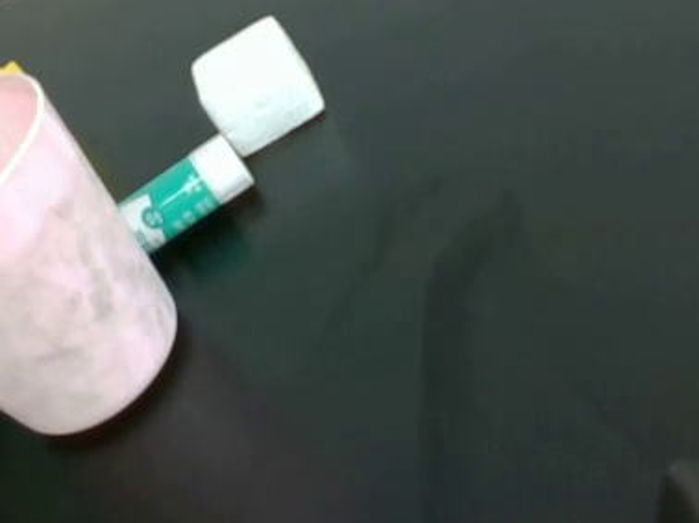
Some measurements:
> The white block at (256, 87) width?
Roughly 1.3 inches.
> I want to know how far the white block at (256, 87) is from the camera.
Roughly 13.3 inches.
